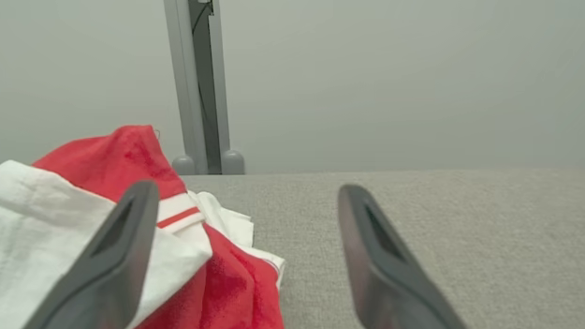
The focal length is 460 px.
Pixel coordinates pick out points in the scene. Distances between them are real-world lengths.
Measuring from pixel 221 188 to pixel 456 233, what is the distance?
20.2cm

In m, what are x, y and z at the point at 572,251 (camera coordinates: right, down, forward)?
(0.191, 0.060, 0.321)

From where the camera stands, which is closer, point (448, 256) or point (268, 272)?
point (268, 272)

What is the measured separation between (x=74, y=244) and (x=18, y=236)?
2.1 cm

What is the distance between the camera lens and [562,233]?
34.2 cm

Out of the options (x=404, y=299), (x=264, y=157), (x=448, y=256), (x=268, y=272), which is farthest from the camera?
(x=264, y=157)

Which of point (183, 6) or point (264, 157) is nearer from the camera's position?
point (183, 6)

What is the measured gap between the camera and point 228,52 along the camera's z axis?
0.742 meters

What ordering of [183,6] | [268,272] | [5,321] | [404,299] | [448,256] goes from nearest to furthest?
[404,299] → [5,321] → [268,272] → [448,256] → [183,6]

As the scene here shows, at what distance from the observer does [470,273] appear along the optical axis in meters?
0.296

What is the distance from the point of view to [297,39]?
0.735m

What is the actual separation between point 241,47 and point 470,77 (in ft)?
1.196

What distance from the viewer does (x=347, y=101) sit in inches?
30.52

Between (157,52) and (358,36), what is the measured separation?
0.313 metres

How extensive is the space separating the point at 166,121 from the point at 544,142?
2.086 ft

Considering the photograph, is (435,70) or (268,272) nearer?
(268,272)

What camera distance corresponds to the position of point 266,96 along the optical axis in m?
0.770

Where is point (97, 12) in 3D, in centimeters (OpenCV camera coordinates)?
(-29.7, -23.1, 70.0)

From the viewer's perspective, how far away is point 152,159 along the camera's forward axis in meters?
0.219

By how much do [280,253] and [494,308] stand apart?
0.442 feet

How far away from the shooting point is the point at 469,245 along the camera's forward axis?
1.067 feet

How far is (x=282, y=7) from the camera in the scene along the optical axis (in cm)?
71.5

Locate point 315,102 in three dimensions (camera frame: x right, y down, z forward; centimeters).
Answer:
(3.7, -10.2, 77.5)
